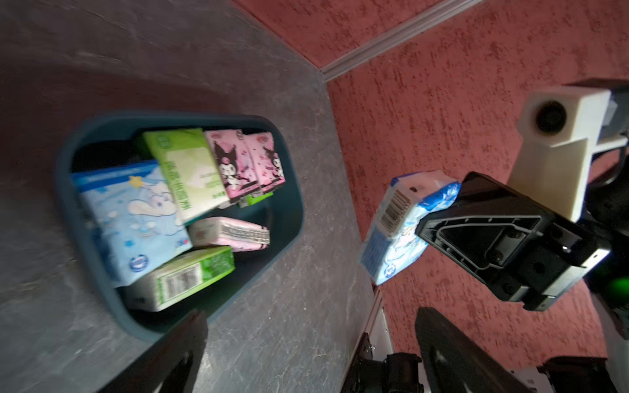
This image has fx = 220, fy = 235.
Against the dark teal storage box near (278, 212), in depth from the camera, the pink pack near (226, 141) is closer.
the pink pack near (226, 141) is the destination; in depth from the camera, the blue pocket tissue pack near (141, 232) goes farther
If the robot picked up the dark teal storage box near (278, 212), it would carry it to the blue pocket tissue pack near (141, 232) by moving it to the left in the frame.
